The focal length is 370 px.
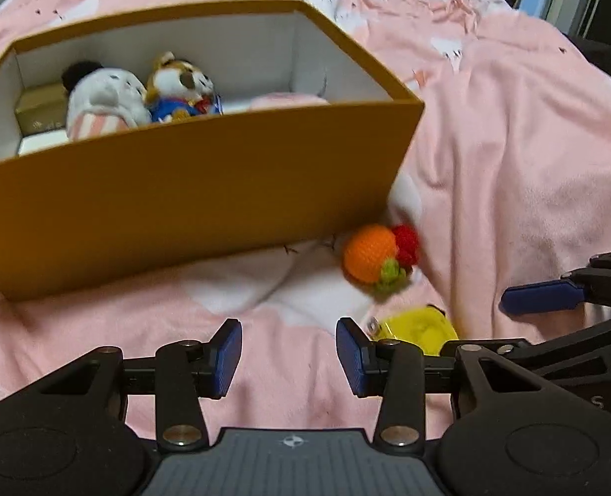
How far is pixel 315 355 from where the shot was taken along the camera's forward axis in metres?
0.221

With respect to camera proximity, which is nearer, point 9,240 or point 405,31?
point 9,240

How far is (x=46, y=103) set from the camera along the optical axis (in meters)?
0.251

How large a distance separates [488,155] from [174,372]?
9.95 inches

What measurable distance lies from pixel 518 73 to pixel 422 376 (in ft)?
1.035

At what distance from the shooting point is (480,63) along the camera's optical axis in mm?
302

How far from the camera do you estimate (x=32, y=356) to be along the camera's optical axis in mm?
181

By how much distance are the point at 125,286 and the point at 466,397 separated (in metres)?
0.212

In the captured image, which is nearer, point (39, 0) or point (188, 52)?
point (188, 52)

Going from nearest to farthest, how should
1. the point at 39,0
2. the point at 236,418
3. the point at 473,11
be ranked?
the point at 236,418 → the point at 39,0 → the point at 473,11

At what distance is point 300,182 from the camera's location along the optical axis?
0.223m

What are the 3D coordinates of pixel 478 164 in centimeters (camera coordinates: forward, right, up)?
(24.8, 12.9, 6.1)

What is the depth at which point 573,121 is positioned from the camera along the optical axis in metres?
0.252

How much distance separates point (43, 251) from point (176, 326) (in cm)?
9.4

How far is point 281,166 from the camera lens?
0.206 meters

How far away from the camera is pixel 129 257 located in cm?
21.5

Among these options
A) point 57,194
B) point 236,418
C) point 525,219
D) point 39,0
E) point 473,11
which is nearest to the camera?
point 57,194

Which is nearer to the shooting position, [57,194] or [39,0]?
[57,194]

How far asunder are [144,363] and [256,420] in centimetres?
11.4

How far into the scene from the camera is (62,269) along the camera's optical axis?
7.75 inches

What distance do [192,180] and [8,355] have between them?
15.8 cm

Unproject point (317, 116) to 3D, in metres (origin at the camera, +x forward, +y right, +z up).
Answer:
(0.187, 0.007, 0.069)

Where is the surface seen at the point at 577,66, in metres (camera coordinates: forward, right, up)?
(0.300, 0.316, 0.205)
